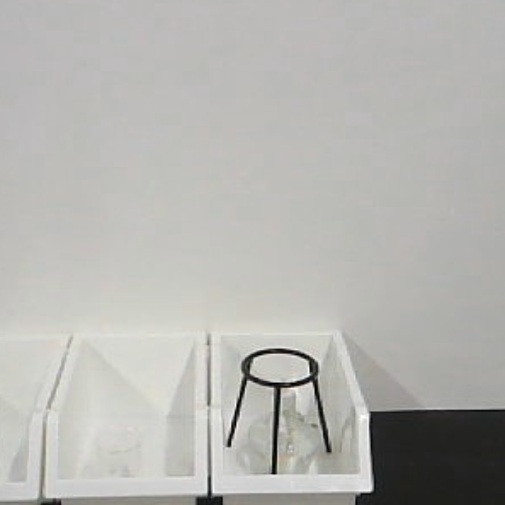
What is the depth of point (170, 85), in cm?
86.3
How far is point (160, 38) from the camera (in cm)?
84.6
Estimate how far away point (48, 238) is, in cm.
92.4
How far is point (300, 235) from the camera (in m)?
0.94
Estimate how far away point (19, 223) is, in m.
0.92
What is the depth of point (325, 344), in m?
0.97
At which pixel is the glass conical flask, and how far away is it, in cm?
(298, 451), 91.6 cm
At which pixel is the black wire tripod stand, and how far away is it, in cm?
(312, 378), 98.7 cm
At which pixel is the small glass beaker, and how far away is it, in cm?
(119, 446), 94.6 cm
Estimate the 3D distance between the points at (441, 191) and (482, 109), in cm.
9.4
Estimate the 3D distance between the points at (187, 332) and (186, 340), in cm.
1.0
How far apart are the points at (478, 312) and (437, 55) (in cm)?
29.5
